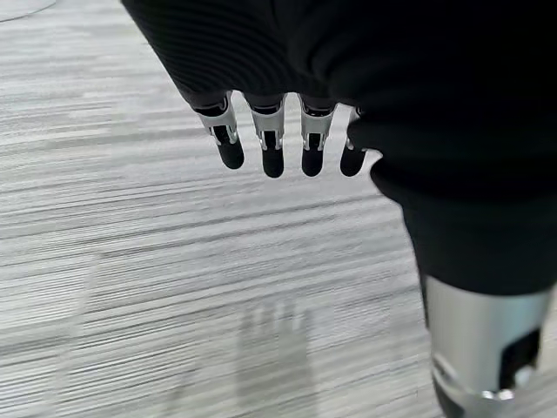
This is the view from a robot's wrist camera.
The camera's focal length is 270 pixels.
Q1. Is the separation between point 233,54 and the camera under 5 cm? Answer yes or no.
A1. no

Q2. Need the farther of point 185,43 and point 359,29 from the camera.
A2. Point 185,43 is more distant.

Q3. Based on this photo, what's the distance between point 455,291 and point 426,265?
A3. Best guess: 0.9 cm.

